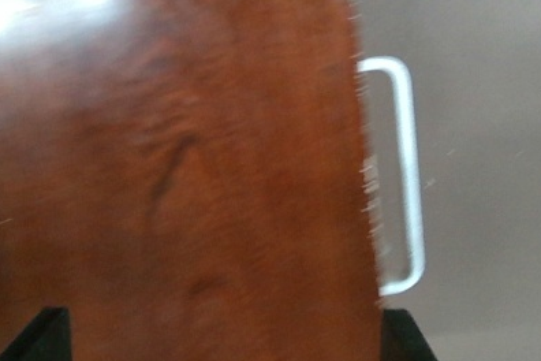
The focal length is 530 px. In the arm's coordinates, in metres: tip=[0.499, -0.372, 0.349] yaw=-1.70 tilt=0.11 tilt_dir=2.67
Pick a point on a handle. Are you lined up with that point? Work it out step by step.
Handle: at (392, 67)
Spot straight below the gripper: (249, 196)
Gap right in the picture ≈ 0.124 m
Gap up in the picture ≈ 0.060 m
Picture right, in the arm's axes = (cos(yaw), sin(yaw)) = (cos(-1.70), sin(-1.70)) = (-0.129, -0.992)
Picture up, in the arm's axes = (-sin(yaw), cos(yaw)) = (0.992, -0.129)
Move = gap right × picture right + gap up × picture up = 0.124 × (-0.129, -0.992) + 0.060 × (0.992, -0.129) = (0.044, -0.131) m
Target = tip + move = (0.499, -0.372) + (0.044, -0.131) = (0.543, -0.503) m
Distance to move = √(0.044² + (-0.131)²) = 0.138 m
Lined up (within 0.02 m)? 0.138 ≥ 0.02, so no
